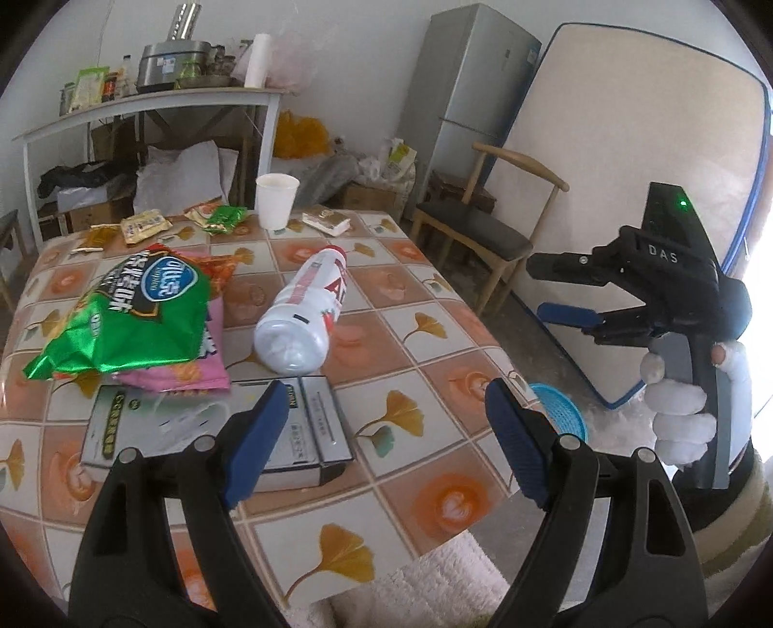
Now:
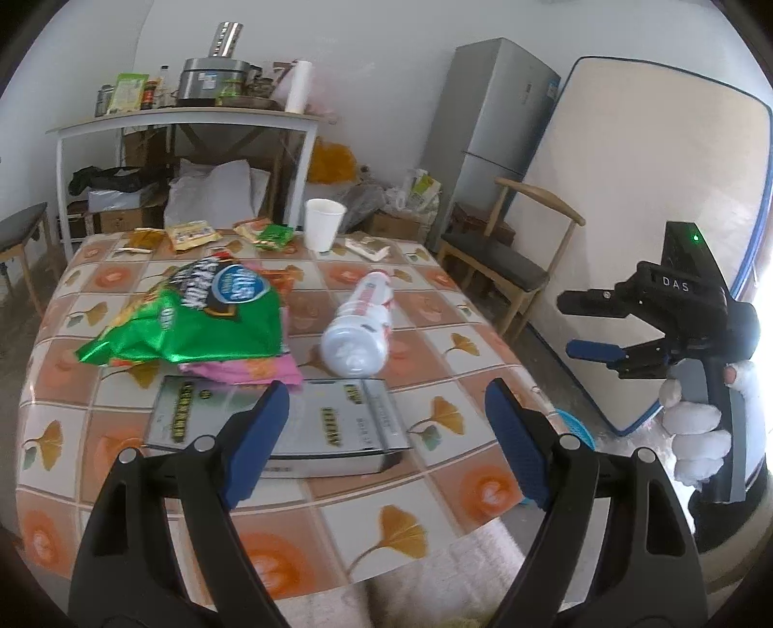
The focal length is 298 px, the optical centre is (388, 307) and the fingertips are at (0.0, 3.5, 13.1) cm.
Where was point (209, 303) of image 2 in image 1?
[135, 304]
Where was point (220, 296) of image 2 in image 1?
[148, 295]
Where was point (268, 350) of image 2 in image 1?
[188, 353]
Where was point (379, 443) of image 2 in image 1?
[314, 455]
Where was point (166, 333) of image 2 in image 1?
[96, 341]
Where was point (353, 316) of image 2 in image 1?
[287, 305]
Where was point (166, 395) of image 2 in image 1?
[101, 407]
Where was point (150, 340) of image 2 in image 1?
[84, 350]
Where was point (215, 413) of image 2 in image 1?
[143, 425]
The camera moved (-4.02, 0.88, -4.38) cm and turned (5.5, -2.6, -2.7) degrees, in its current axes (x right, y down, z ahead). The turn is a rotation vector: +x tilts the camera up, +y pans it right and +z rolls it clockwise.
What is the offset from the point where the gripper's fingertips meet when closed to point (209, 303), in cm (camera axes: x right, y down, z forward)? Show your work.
Same point in image 1: (135, 304)
Lens distortion: too large to triangulate
Estimated depth ≈ 23.3 cm
Right of the camera ≈ -16.1 cm
Down from the camera ≈ -0.4 cm
Offset = (right, down, depth) − fingertips = (-16.1, -0.4, 23.3) − (0.0, 3.5, 13.1) = (-16.1, -3.9, 10.2) cm
Between the fingers? no
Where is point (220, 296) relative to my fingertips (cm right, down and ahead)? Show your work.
Same point in image 1: (148, 295)
Lens distortion: too large to triangulate
Estimated depth ≈ 24.5 cm
Right of the camera ≈ -15.6 cm
Down from the camera ≈ -1.0 cm
Offset = (right, down, depth) − fingertips = (-15.6, -1.0, 24.5) − (0.0, 3.5, 13.1) = (-15.6, -4.5, 11.4) cm
Between the fingers? no
